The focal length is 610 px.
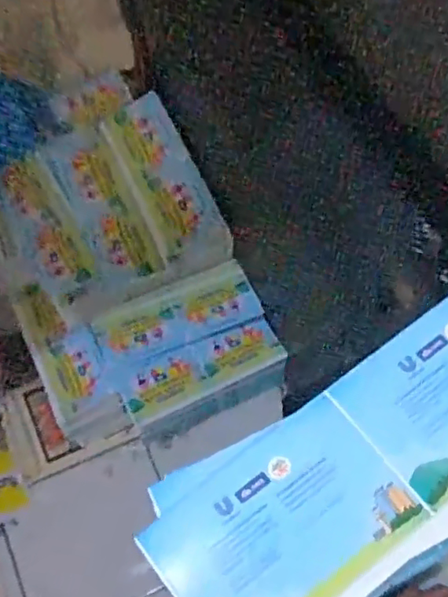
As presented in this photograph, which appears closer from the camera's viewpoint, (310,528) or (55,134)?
(310,528)

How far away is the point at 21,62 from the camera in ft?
4.24

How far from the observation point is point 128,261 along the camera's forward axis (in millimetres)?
1186

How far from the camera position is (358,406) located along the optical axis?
38.8 cm

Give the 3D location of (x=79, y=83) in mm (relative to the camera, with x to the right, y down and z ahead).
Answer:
(-276, -407, 1365)

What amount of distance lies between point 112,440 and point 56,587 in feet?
0.96

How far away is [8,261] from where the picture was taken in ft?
4.37

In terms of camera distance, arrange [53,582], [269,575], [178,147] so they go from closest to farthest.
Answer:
[269,575] < [53,582] < [178,147]

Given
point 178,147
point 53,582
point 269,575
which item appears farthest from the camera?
point 178,147

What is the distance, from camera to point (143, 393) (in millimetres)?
1120

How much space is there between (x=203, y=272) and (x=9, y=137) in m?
0.44

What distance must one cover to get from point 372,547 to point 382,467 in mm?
50

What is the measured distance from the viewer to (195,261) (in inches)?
47.40

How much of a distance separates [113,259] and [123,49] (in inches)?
18.02

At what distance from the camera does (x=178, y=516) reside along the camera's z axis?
1.204 feet

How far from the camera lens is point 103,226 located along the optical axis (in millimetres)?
1208

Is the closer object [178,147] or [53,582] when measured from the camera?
[53,582]

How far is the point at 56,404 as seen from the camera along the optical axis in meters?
1.15

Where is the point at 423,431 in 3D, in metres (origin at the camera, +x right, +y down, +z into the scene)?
(0.128, 0.085, 0.371)

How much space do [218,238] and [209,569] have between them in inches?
35.60

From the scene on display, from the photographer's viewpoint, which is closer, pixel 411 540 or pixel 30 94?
pixel 411 540

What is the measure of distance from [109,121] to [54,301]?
1.175 ft

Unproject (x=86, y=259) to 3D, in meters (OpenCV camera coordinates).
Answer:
(-0.248, -0.060, 1.198)
